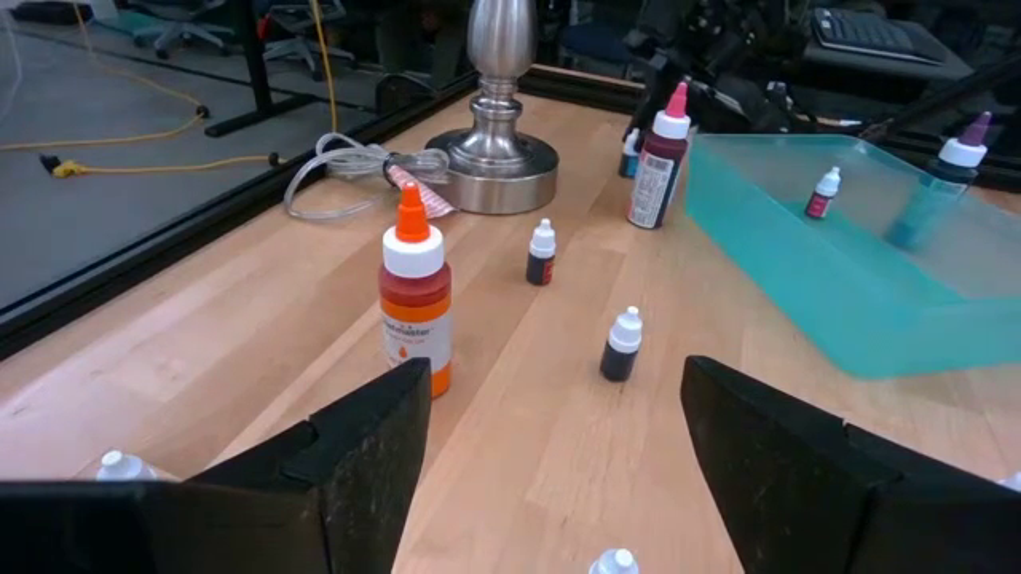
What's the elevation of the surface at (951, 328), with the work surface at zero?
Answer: 4 centimeters.
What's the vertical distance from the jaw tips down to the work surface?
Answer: 14 centimeters.
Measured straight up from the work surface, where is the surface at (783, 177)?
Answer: 3 centimeters.
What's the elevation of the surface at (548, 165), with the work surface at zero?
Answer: 3 centimeters.
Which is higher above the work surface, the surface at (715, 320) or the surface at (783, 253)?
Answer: The surface at (783, 253).
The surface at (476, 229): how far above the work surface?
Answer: 0 centimeters.
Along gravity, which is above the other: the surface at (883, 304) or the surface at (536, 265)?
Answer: The surface at (883, 304).
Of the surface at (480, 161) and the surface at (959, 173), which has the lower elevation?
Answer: The surface at (480, 161).
